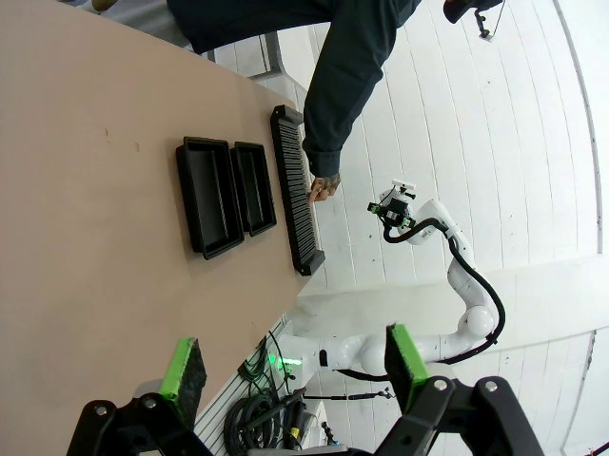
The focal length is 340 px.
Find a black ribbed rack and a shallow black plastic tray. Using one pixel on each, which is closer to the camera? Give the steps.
Black ribbed rack: at (307, 258), depth: about 101.1 cm
Shallow black plastic tray: at (204, 159), depth: about 57.2 cm
Depths: 57.2 < 101.1
Answer: shallow black plastic tray
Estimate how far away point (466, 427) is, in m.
0.092
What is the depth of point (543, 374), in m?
1.889
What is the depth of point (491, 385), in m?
0.091
